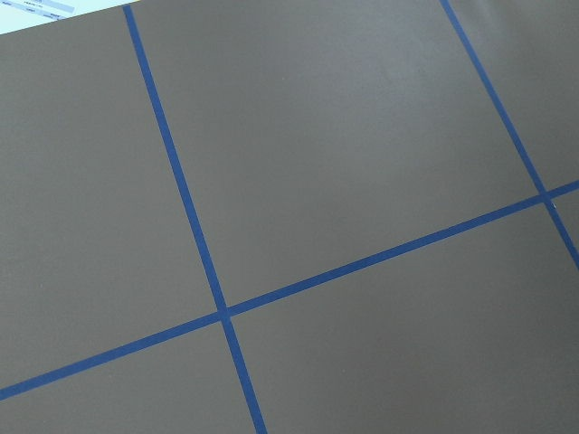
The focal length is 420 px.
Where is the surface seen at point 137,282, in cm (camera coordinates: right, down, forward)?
(-16.3, 6.8, 44.8)

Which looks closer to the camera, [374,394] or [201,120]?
[374,394]

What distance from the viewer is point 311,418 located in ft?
1.405

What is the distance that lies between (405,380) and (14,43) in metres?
0.598

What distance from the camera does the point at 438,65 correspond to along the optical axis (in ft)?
1.780

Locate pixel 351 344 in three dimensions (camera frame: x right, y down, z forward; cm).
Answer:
(6.6, 13.5, 44.9)

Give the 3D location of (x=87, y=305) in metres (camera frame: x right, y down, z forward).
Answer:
(-0.211, 0.090, 0.439)

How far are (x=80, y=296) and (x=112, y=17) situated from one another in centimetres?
34.3

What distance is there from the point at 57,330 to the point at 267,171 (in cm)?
27.9

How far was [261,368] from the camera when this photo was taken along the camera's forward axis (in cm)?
43.6

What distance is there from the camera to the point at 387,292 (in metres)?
0.465

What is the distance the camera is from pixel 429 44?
1.802ft

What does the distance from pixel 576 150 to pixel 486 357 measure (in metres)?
0.289

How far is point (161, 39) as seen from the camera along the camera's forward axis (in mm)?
521

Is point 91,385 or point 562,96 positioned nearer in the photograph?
point 91,385

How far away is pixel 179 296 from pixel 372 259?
215 millimetres

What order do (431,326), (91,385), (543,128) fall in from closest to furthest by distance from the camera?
(91,385), (431,326), (543,128)

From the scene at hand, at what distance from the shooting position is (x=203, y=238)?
18.32 inches

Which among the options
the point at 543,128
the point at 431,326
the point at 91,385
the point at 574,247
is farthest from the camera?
the point at 543,128

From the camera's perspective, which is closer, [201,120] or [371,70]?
[201,120]

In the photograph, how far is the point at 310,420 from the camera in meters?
0.427

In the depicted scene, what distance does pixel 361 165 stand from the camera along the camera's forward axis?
500mm

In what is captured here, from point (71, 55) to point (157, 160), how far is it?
0.174 m
